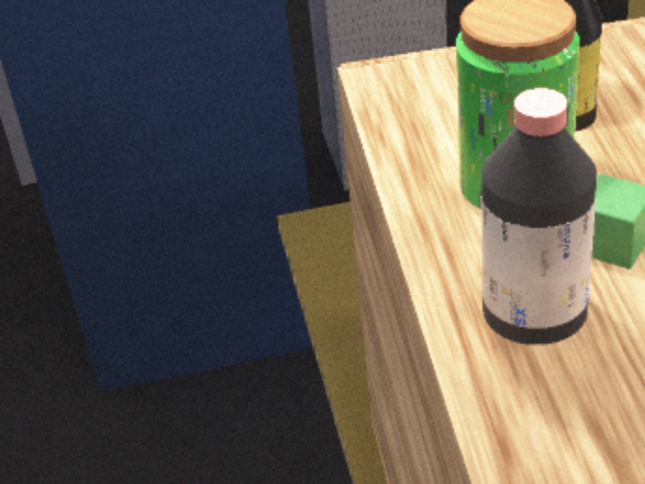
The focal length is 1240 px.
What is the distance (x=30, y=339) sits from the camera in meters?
2.70

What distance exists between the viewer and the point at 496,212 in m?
0.74

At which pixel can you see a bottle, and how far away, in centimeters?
(537, 225), 72.9 centimeters

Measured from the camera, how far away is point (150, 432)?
2.45 meters

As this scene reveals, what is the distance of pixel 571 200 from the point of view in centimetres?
72.1

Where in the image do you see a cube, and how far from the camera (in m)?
(621, 219), 0.816 m

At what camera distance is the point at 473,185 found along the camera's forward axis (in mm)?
889
